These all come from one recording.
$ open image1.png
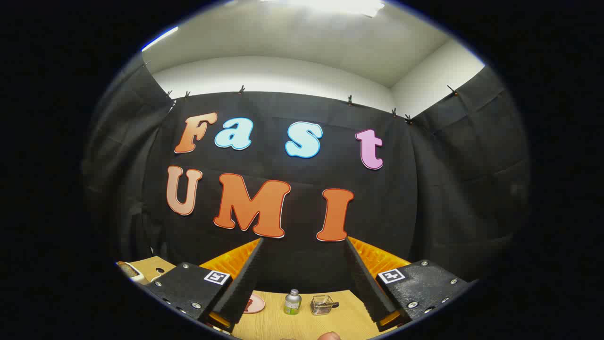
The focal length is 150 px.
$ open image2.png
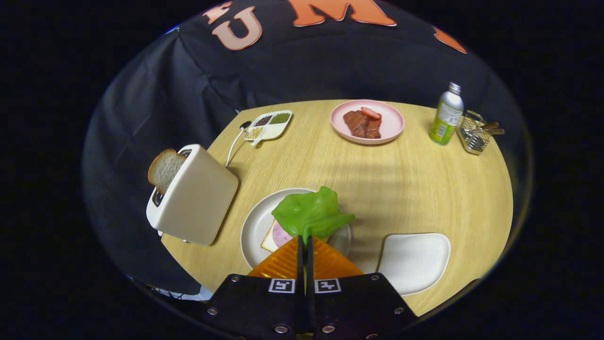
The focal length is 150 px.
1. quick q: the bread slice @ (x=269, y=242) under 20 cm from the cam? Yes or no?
no
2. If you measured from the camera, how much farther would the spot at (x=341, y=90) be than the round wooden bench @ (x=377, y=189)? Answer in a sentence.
From the camera, the spot at (x=341, y=90) is more distant than the round wooden bench @ (x=377, y=189) by 24.6 cm.
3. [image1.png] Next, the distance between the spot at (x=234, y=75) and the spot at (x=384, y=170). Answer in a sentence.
In the real scene, the spot at (x=234, y=75) and the spot at (x=384, y=170) are separated by 237.0 cm, point to point.
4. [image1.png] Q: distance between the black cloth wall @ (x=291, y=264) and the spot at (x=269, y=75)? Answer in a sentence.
distance from the black cloth wall @ (x=291, y=264) to the spot at (x=269, y=75) is roughly 239.6 cm
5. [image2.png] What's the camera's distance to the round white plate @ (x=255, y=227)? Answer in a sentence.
The round white plate @ (x=255, y=227) is at a depth of 27.2 cm.
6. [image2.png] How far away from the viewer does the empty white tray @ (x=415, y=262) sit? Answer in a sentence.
The distance between the lens and the empty white tray @ (x=415, y=262) is 16.9 cm.
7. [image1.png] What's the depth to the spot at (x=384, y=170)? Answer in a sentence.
The distance between the lens and the spot at (x=384, y=170) is 81.8 cm.
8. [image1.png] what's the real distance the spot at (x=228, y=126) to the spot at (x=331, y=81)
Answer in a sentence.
Taking depth into account, the spot at (x=228, y=126) and the spot at (x=331, y=81) are 182.9 cm apart.
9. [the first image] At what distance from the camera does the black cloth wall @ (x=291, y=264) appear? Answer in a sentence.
The distance from the camera to the black cloth wall @ (x=291, y=264) is 61.4 cm.
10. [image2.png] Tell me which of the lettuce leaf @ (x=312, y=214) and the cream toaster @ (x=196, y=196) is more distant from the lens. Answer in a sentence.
Between the lettuce leaf @ (x=312, y=214) and the cream toaster @ (x=196, y=196), the more distant from the lens is the cream toaster.
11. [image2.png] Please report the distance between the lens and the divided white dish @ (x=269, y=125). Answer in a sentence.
Looking through the camera, the divided white dish @ (x=269, y=125) is about 46.9 cm away.
